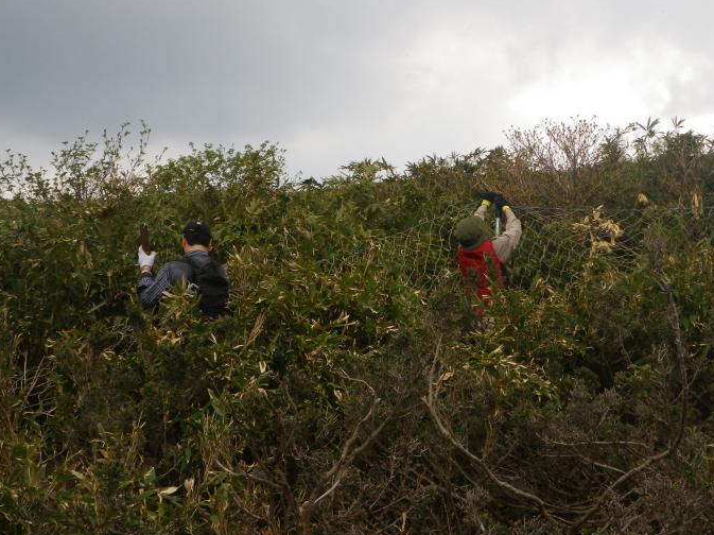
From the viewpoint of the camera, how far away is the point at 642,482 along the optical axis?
11.5 feet

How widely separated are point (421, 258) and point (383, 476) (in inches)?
129

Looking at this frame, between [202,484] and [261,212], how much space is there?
144 inches

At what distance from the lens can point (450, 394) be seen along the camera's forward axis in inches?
170

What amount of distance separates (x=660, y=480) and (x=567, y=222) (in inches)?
192

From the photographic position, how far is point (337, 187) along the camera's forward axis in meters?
8.52

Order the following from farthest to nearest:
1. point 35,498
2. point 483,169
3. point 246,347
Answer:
point 483,169, point 246,347, point 35,498

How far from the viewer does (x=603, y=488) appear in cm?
420

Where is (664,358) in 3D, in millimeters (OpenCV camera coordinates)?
(1423, 419, 3974)

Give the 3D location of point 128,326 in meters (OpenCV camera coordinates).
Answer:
(-1.48, 0.38, 5.60)

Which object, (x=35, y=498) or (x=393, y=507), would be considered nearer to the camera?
(x=35, y=498)

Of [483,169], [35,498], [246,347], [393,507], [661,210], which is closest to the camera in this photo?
[35,498]

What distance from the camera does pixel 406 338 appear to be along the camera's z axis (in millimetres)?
3892

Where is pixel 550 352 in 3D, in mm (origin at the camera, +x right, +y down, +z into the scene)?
(1237, 547, 5508)

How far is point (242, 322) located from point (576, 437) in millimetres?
2374

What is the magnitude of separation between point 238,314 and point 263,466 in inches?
83.1

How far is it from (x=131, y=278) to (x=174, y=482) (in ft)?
5.63

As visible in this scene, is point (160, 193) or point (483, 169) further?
point (483, 169)

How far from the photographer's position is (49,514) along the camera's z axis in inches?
146

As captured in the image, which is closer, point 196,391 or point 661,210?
point 196,391

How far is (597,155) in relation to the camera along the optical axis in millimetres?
9949

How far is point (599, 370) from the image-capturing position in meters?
6.00

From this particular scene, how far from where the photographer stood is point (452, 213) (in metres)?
7.91
